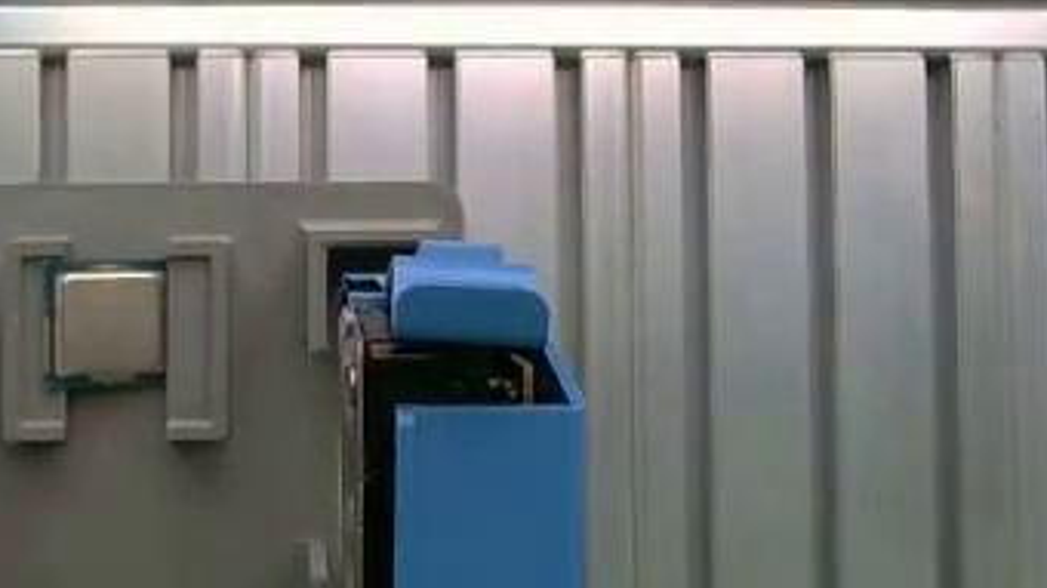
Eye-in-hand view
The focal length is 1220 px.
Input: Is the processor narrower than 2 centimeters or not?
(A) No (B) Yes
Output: A
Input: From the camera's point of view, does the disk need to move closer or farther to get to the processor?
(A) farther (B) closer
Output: A
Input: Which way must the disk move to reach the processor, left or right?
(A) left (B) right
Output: A
